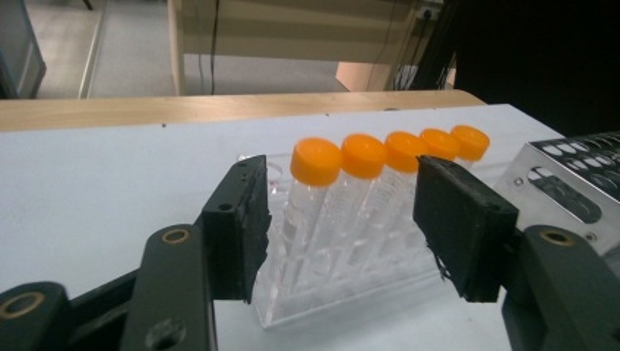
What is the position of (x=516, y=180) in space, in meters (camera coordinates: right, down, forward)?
(0.203, 0.006, 0.306)

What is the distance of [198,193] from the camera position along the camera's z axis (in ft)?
0.870

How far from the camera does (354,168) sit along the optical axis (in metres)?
0.138

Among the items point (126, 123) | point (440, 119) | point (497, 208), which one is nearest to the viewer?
point (497, 208)

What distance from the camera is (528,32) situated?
1103 mm

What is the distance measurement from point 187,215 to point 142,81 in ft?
6.153

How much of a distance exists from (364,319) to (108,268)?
6.59 inches

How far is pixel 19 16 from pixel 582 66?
2105 millimetres

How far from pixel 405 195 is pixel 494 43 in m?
1.368

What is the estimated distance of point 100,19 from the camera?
2483mm

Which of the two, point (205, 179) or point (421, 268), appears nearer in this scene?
point (421, 268)

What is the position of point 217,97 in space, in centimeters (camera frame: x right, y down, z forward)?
(-12.7, -10.8, 44.1)

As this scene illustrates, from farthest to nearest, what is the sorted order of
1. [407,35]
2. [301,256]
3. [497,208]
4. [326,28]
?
[407,35]
[326,28]
[301,256]
[497,208]

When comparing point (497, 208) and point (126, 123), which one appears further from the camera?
point (126, 123)

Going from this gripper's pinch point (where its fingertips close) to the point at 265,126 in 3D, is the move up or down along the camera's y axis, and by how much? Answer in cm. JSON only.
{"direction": "up", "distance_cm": 6.2}

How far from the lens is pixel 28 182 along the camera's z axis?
0.790 feet

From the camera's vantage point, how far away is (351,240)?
0.167 meters

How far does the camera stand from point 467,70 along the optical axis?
4.539 feet

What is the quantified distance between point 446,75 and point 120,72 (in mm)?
1801

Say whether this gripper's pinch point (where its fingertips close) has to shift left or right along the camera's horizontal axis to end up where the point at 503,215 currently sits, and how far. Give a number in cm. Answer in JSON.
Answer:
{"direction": "right", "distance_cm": 3.3}

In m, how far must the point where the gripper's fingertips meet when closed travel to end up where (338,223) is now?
0.059

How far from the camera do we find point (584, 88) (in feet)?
3.171

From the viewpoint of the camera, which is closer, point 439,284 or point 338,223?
point 338,223

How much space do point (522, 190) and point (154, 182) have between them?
13.33 inches

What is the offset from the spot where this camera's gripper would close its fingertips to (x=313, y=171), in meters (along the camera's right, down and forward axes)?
(-0.009, -0.008, 0.014)

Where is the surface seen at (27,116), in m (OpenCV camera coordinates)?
(-0.296, -0.061, 0.331)

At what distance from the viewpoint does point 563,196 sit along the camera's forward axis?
0.276 m
